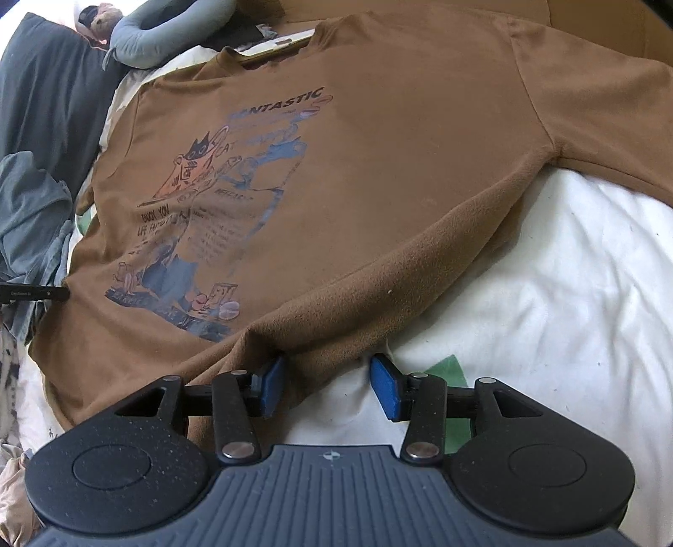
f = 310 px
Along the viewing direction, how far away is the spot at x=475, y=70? 8.0in
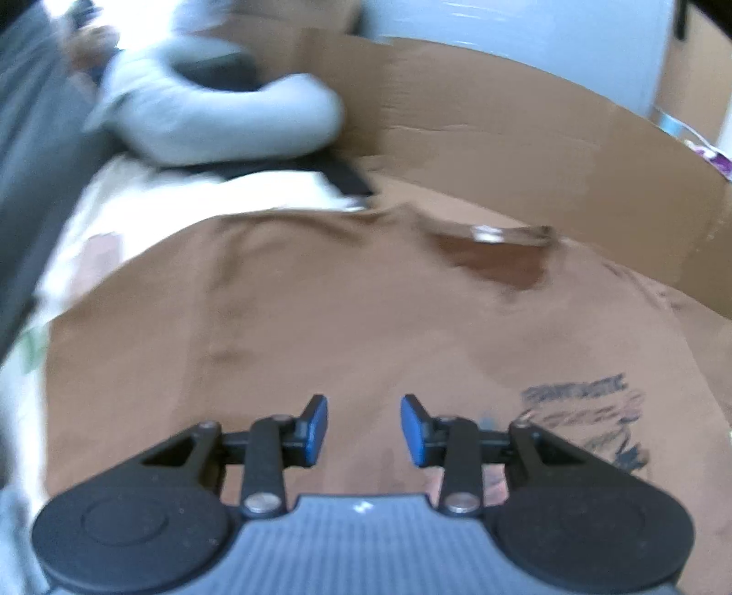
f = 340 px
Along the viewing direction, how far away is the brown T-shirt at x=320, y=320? 9.7in
